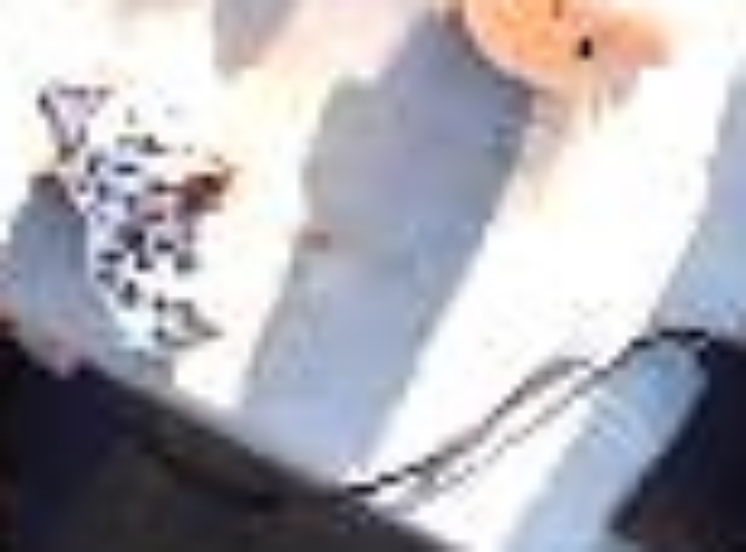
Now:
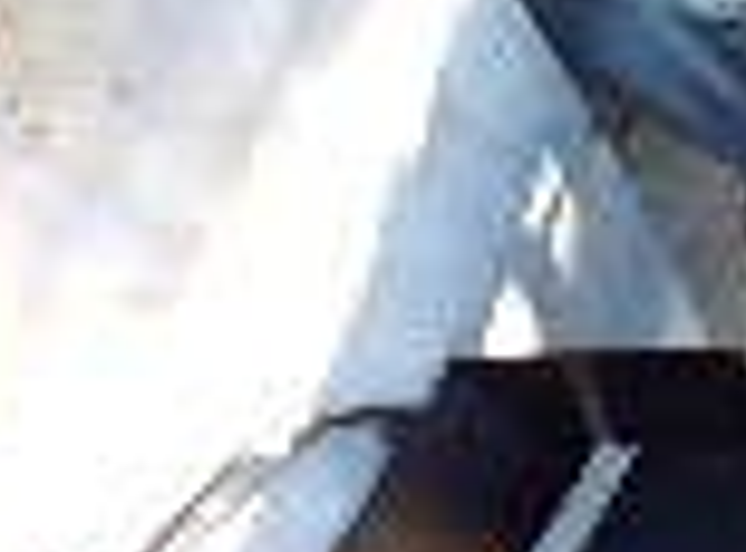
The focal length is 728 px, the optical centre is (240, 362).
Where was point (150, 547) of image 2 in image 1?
[480, 424]
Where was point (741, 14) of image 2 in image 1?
out of view
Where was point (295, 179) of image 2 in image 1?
[652, 77]
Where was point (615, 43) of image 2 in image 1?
out of view
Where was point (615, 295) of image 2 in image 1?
out of view
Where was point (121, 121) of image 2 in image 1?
out of view
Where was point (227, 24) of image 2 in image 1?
out of view
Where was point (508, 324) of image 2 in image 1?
out of view
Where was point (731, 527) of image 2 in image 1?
out of view
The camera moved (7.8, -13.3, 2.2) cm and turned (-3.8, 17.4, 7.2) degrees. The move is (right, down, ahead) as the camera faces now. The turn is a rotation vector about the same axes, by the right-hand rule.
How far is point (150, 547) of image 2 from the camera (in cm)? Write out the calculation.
Match in image 1: (480, 424)
Lens distortion: small
With the camera's turn undone = (480, 424) rotated by (3.8, -17.4, -7.2) degrees = (253, 358)
Disparity in y = 358 − 547 = -189 px
Pixels from centre = 358 − 362 = -4 px
Depth = (focal length × move down − pixels from centre × move ahead) / disparity = (728 × (-13.3) − (-4) × 2.2) / (-189) = (-9682.4 − (-8.8)) / (-189) = -9673.6 / (-189) = 51.2 cm
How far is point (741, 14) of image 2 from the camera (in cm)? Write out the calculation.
Match in image 1: out of view, so can't triangulate
Estimated depth ≈ 57.1 cm
